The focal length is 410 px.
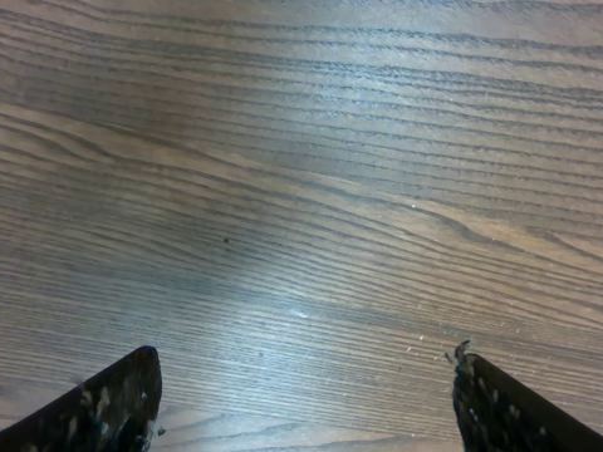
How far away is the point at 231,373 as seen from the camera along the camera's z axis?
251mm

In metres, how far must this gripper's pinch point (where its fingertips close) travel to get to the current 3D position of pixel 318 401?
0.186

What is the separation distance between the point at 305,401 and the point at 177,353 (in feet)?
0.286

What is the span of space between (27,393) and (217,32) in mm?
232

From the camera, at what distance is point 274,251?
226mm

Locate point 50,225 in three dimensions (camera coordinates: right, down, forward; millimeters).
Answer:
(-128, 0, 211)

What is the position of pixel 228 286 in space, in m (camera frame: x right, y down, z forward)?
(-0.041, 0.034, 0.231)

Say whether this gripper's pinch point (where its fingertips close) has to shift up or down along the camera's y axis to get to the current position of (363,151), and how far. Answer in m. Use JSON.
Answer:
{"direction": "up", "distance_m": 0.073}

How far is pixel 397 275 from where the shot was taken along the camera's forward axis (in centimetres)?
23.8

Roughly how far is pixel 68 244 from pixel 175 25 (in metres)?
0.123

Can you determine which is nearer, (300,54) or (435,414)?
(300,54)

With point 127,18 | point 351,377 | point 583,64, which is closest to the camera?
point 127,18

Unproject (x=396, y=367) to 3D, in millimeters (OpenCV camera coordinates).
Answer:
(61, 91, 260)

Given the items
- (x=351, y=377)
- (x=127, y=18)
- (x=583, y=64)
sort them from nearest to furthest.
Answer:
(x=127, y=18)
(x=583, y=64)
(x=351, y=377)

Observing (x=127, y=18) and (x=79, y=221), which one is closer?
(x=127, y=18)

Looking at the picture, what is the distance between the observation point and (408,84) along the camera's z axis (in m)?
0.203

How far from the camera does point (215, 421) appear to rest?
262 millimetres

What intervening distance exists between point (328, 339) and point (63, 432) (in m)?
0.197

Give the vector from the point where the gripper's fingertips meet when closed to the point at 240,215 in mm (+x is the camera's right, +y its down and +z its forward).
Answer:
(-34, -40, 123)

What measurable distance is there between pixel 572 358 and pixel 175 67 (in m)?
0.304

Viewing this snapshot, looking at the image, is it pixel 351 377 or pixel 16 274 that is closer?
pixel 16 274

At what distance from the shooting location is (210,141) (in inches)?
8.04

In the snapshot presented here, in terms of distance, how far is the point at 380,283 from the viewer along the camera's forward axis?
23.9 centimetres

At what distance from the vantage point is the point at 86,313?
0.753ft

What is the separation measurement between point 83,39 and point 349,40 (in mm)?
122

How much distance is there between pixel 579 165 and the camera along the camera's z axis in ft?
0.735

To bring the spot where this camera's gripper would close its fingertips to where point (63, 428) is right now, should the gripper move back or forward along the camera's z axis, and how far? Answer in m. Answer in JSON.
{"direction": "back", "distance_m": 0.033}
